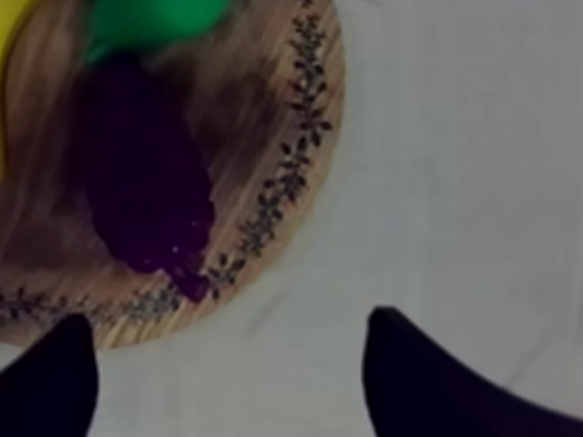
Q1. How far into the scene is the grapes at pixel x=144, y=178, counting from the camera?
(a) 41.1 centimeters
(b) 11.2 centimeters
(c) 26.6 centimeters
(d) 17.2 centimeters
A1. (c) 26.6 centimeters

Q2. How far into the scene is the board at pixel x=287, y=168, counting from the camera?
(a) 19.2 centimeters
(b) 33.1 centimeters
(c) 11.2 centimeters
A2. (b) 33.1 centimeters

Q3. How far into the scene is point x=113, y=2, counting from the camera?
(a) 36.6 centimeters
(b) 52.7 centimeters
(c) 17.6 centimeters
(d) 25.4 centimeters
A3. (d) 25.4 centimeters

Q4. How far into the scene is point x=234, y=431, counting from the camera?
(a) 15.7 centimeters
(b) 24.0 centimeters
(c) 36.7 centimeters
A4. (c) 36.7 centimeters

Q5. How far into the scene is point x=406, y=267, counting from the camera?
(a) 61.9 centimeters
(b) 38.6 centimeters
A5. (b) 38.6 centimeters

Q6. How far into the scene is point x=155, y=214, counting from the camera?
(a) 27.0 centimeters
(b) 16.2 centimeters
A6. (a) 27.0 centimeters

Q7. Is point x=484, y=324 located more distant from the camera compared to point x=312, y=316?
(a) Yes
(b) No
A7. (a) Yes

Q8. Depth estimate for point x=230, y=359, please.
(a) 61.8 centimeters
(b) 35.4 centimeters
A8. (b) 35.4 centimeters

